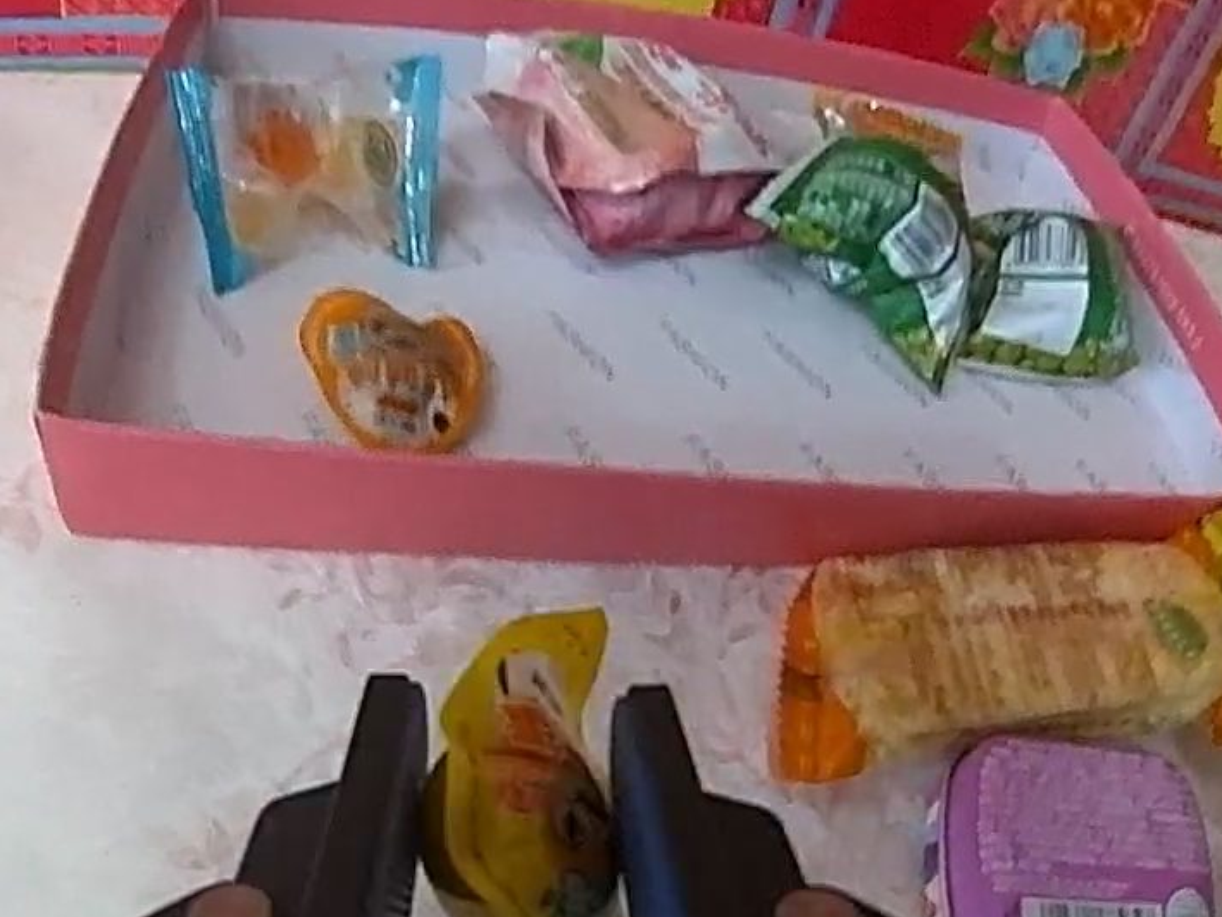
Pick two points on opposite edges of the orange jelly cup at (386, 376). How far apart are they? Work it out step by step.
Real span ≈ 3.7 cm
Edge pixels: (301, 351), (485, 406)
Span in pixels = sqrt((485 - 301)^2 + (406 - 351)^2) = 192 px
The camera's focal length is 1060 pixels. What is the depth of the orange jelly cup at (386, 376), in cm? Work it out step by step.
Depth = focal length * real span / span in pixels = 1060 * 3.7 / 192 = 20.4 cm
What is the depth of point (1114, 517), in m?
0.190
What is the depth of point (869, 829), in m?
0.169
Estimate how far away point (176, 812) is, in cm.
15.4
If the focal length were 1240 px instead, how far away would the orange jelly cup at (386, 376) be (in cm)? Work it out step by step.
Depth = focal length * real span / span in pixels = 1240 * 3.7 / 192 = 23.9 cm
